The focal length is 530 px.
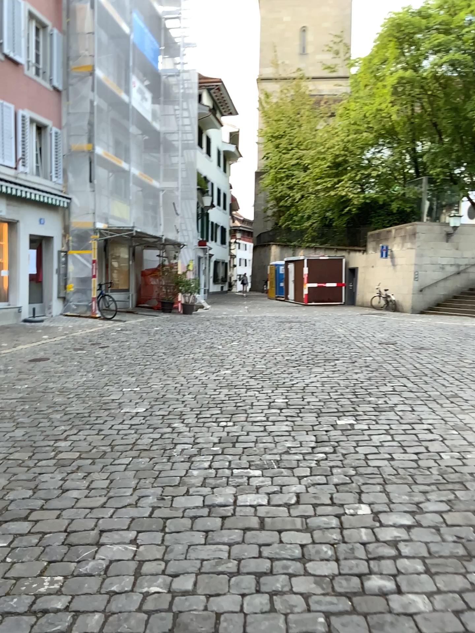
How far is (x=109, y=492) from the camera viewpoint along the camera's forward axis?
306 cm

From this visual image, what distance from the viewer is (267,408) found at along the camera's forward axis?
4.82m

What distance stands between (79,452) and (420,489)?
90.4 inches

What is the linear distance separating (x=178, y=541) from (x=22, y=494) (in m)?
1.15

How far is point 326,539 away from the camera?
97.6 inches

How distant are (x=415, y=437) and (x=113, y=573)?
2.46m

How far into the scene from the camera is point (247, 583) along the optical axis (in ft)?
7.08

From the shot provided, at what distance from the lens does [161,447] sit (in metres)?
3.80

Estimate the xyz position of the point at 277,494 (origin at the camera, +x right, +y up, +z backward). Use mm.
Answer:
(218, -1017, -2971)

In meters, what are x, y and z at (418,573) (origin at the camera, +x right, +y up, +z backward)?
(0.75, -1.08, -2.19)

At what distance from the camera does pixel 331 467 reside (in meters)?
3.35

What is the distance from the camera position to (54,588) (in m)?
2.17

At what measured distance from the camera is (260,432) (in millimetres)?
4105

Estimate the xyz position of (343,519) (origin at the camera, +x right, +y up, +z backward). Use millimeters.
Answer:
(534, -1037, -2662)

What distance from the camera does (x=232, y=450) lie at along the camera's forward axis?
3.71 m
